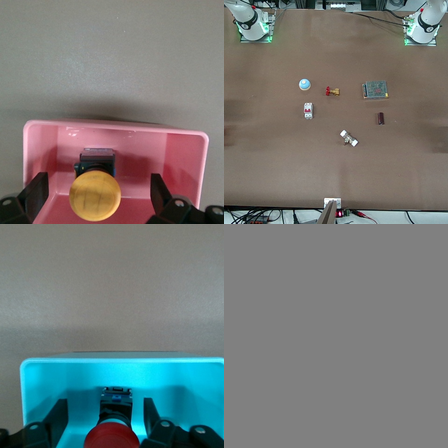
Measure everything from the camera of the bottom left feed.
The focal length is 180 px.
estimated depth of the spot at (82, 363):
0.193 m
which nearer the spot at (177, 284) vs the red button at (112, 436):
the red button at (112, 436)
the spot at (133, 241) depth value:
0.183 m
